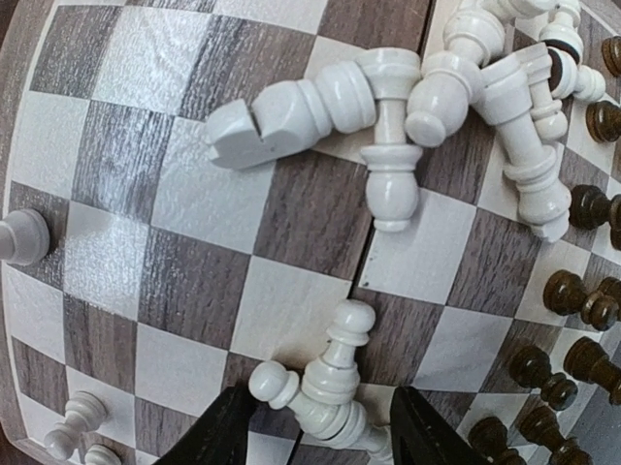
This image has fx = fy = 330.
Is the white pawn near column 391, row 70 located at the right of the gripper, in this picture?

Yes

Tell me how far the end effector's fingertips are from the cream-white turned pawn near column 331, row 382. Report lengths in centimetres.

2.0 cm

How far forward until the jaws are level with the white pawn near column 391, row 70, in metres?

0.010 m

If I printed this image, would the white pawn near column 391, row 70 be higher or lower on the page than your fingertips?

Higher

